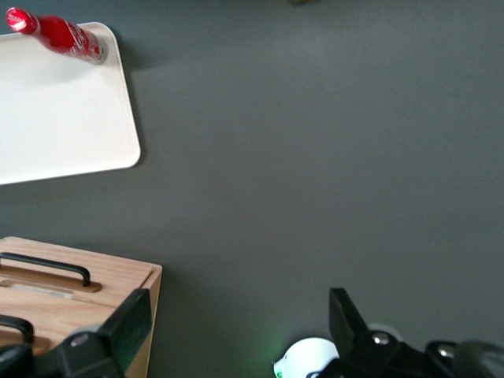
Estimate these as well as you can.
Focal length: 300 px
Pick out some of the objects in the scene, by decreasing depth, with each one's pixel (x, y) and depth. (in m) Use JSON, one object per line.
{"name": "white tray", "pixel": [60, 116], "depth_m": 0.585}
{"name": "wooden box", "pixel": [57, 303], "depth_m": 0.482}
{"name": "red bottle", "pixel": [56, 34], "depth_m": 0.432}

